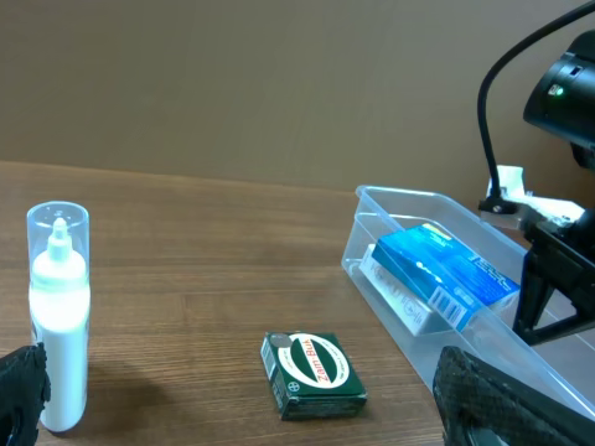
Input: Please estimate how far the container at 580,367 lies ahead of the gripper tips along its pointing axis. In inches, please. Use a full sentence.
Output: The fingertips would draw level with the container at 580,367 after a forward move of 7 inches.
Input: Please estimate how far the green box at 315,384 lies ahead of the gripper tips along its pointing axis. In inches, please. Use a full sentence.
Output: The fingertips would draw level with the green box after a forward move of 5 inches.
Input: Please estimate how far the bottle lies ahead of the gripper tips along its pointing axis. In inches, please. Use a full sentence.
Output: The fingertips would draw level with the bottle after a forward move of 4 inches.
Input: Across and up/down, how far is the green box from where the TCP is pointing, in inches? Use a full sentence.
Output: In the plane normal to the approach direction, the tool must move to align with the green box by 2 inches to the right and 6 inches down.
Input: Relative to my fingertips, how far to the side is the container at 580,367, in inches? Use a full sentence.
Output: The sideways correction needed to align the end effector with the container at 580,367 is 11 inches to the right.
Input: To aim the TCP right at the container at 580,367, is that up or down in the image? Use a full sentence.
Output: In the wrist camera image, pointing straight at the container at 580,367 requires the gripper to move down.
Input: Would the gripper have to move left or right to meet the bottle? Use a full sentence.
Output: From the hand's current position, the bottle is to the left.
